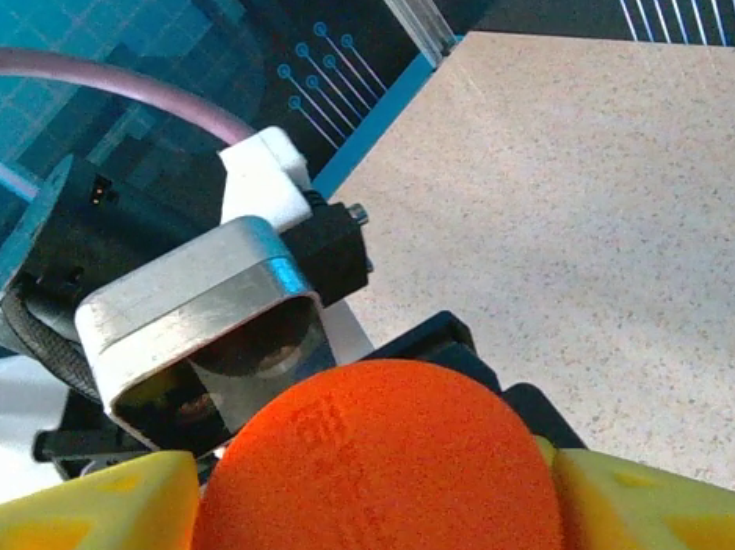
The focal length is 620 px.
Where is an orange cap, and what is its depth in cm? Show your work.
Pixel: (386, 494)
Edges: (206, 492), (553, 492)
Size in the image = 553 - 206 = 347 px
Real size ~ 4.7 cm
Depth = focal length * real size / size in the image = 620 * 4.7 / 347 = 8.4 cm
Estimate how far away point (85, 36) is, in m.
0.661
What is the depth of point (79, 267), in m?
0.192
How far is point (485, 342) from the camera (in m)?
0.526
